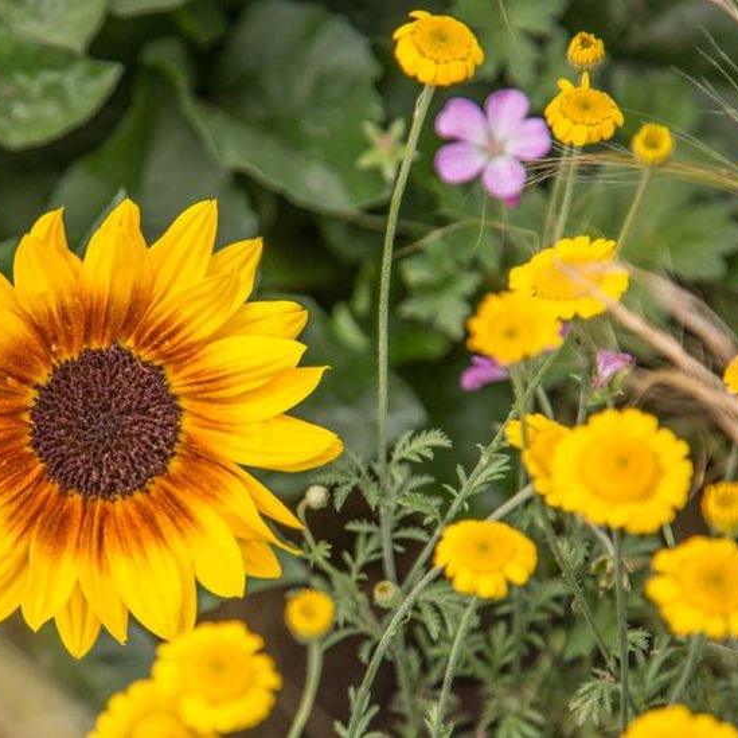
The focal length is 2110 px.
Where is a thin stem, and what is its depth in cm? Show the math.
Pixel: (452, 666)
Edge pixels: (433, 734), (472, 597)
Apparent size = √((472 − 433)² + (734 − 597)²) = 142 px
Real size ≈ 3.1 cm
Distance = focal length × real size ÷ apparent size = 2110 × 3.1 ÷ 142 = 46.1 cm
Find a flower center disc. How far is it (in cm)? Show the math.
Pixel: (105, 424)
Edge pixels: (61, 487), (148, 362)
Apparent size = √((148 − 61)² + (487 − 362)²) = 152 px
Real size ≈ 3.9 cm
Distance = focal length × real size ÷ apparent size = 2110 × 3.9 ÷ 152 = 54.1 cm
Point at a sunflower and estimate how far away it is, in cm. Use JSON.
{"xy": [105, 430], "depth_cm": 54.5}
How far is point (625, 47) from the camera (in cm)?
68.0
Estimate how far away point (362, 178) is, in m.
0.63
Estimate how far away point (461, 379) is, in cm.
64.7
